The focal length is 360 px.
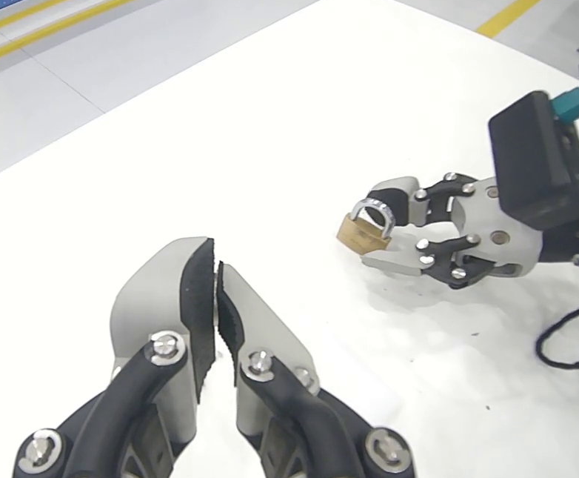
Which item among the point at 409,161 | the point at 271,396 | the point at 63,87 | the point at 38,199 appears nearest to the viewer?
the point at 271,396

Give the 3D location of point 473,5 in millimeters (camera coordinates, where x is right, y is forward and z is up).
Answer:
(1030, 2214, 1309)

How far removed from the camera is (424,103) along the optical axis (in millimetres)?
508

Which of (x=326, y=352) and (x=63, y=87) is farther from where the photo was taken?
(x=63, y=87)

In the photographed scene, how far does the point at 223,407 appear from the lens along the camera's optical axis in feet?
0.845

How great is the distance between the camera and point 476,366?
306mm

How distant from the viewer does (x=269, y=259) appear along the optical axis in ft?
1.118

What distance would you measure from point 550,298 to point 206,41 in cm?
180.4

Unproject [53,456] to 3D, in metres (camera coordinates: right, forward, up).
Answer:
(-0.048, 0.061, -0.044)

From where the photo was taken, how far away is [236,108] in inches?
18.17

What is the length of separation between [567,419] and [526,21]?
256.8 centimetres

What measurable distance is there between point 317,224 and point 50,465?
32.7 cm

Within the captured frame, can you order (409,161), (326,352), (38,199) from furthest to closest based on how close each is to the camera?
(409,161)
(38,199)
(326,352)

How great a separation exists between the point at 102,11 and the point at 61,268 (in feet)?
6.758

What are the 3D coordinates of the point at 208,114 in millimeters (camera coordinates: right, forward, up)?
(-102, 449, 157)

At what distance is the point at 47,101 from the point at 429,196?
161.4cm

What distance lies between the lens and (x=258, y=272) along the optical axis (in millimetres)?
330

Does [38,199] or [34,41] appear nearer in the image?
[38,199]

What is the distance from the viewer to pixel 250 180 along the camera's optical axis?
39.6 centimetres

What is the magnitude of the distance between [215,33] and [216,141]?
1.634m

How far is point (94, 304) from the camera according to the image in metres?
0.289

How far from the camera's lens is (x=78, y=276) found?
11.90 inches

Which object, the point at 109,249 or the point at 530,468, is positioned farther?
the point at 109,249
